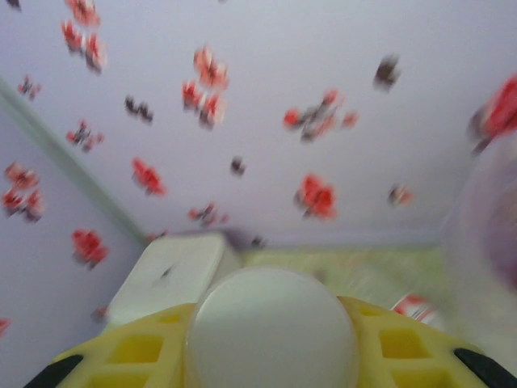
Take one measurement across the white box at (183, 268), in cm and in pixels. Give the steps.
Actual span ≈ 28.4 cm
Edge pixels: (120, 287), (235, 253)
Span in the image = √((235 − 120)² + (287 − 253)²) = 120 px
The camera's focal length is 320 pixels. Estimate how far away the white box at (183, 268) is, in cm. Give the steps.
Depth = focal length × actual span ÷ span in the image = 320 × 28.4 ÷ 120 = 75.7 cm
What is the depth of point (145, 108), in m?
0.631
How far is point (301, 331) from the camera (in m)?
0.070
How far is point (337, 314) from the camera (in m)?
0.070
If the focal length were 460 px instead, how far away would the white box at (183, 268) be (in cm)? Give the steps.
Depth = focal length × actual span ÷ span in the image = 460 × 28.4 ÷ 120 = 108.9 cm
